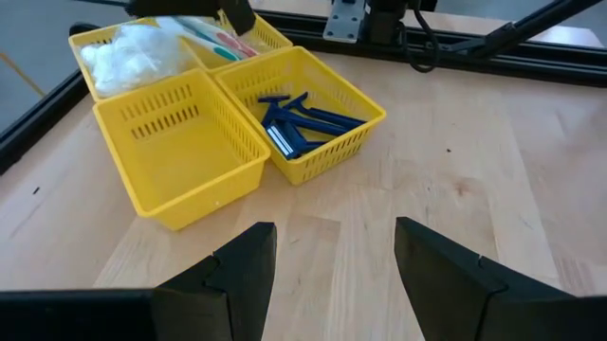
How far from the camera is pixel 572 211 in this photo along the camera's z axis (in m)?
0.293

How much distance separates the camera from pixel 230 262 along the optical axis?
70 millimetres

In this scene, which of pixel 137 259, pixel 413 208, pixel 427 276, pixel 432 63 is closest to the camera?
pixel 427 276

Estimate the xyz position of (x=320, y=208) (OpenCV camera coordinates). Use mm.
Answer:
(13, 33, 292)

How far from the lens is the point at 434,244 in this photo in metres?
0.082

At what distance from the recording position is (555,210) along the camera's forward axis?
293 mm

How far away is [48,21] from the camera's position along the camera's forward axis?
7.180 ft

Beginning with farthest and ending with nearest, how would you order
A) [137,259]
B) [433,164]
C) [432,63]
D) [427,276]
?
[432,63] → [433,164] → [137,259] → [427,276]

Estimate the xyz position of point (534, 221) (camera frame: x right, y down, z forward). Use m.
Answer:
(0.215, 0.045, 0.286)

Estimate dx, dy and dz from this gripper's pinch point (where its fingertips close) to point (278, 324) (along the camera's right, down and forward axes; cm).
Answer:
(-3.1, 9.4, 11.9)

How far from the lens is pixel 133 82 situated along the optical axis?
0.332 m

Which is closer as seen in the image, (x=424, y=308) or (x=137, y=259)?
(x=424, y=308)

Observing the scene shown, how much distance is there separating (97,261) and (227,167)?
13.9cm

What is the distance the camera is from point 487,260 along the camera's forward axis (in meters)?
0.073

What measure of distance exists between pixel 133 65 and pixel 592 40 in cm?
66.7

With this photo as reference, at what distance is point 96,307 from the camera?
3.5 cm

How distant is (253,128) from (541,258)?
0.913 feet

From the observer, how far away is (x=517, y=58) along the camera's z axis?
1.395 feet

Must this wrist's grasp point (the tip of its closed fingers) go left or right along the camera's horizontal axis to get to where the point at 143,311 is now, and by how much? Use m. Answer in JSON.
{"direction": "left", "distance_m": 0.029}

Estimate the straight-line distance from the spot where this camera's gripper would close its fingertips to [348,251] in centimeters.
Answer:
16.5

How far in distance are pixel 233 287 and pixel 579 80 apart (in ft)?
1.795

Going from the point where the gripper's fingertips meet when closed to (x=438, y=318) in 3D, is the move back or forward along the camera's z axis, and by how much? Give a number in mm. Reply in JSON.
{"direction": "back", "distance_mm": 32}

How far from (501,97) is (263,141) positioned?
0.329 meters

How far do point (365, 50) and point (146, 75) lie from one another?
0.959ft

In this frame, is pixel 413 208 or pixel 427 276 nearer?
pixel 427 276

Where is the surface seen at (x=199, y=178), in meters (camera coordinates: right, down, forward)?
(-0.107, 0.005, 0.309)

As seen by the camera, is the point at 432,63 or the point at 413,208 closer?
the point at 413,208
